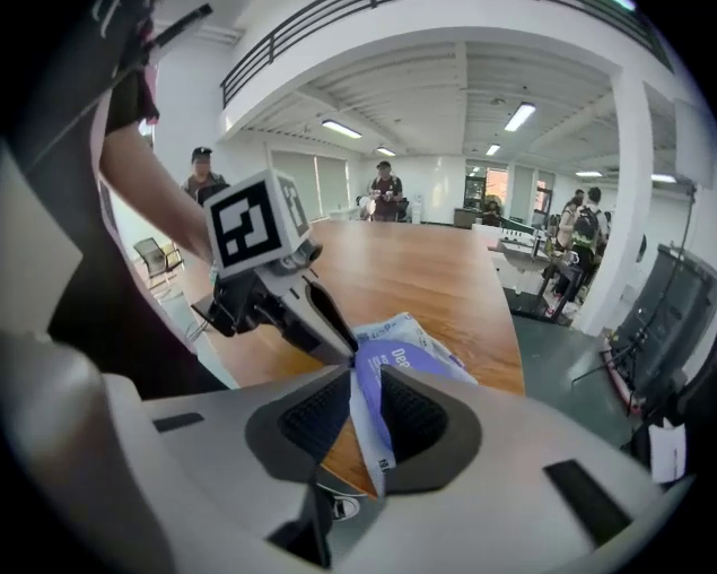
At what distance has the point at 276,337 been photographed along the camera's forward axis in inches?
9.29

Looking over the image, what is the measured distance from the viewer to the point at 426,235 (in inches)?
26.06

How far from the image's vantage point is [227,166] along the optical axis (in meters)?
2.514

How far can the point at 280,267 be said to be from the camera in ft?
0.434

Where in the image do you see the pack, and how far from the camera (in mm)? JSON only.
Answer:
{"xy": [393, 336], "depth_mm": 199}

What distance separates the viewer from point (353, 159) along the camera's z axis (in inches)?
224.65

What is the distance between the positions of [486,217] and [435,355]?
688.9cm

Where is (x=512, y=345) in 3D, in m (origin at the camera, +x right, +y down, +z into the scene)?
(0.210, 0.082, 0.180)

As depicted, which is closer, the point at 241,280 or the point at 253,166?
the point at 241,280

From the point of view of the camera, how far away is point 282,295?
0.129 meters

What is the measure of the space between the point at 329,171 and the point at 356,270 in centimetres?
620.2

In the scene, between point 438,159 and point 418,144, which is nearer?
point 418,144

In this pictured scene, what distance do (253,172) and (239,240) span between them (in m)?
4.512

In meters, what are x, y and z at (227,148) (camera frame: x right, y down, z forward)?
(-2.667, -2.771, 2.339)

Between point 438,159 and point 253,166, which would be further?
point 438,159

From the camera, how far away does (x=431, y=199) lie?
5.605 m

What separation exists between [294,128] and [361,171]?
3.707 metres

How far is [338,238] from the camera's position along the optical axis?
68.2cm
